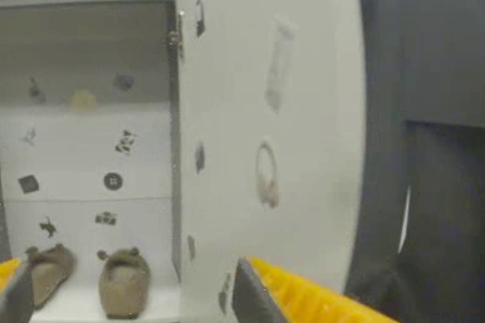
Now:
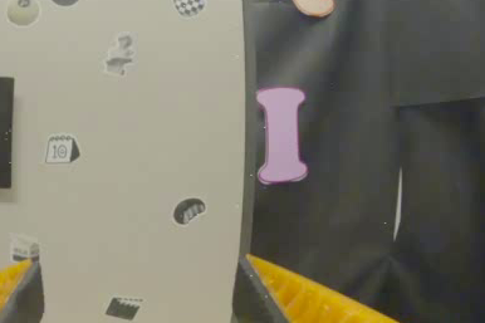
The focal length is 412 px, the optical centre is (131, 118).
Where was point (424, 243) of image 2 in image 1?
[427, 263]
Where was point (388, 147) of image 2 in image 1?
[398, 163]
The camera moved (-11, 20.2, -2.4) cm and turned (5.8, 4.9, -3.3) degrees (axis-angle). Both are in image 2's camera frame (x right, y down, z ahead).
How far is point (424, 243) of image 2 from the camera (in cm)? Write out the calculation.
In image 1: (427, 263)
Lens distortion: too large to triangulate
Depth by eye: about 96.0 cm
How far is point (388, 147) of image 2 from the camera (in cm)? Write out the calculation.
In image 1: (398, 163)
Lens distortion: too large to triangulate
Depth by eye: about 111.0 cm
